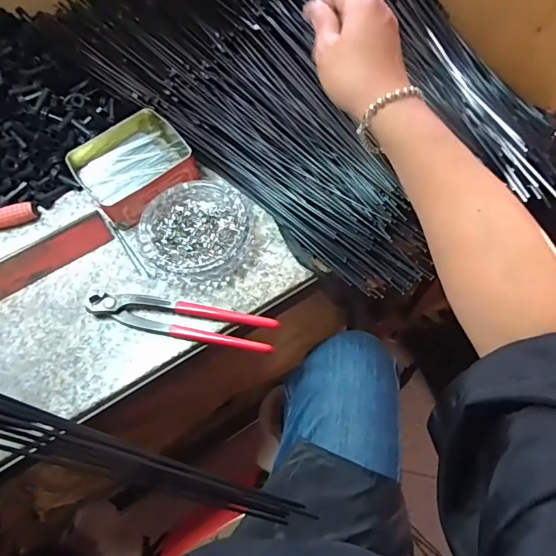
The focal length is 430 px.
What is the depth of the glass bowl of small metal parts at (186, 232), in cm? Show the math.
Edge pixels: (136, 230), (250, 230)
True size ≈ 12.8 cm
Apparent size = 250 - 136 = 114 px
Depth = focal length × true size / apparent size = 430 × 12.8 / 114 = 48.3 cm
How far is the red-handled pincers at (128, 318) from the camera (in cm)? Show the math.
Edge pixels: (87, 311), (270, 345)
True size ≈ 19.4 cm
Apparent size = √((270 - 87)² + (345 - 311)²) = 186 px
Depth = focal length × true size / apparent size = 430 × 19.4 / 186 = 44.8 cm
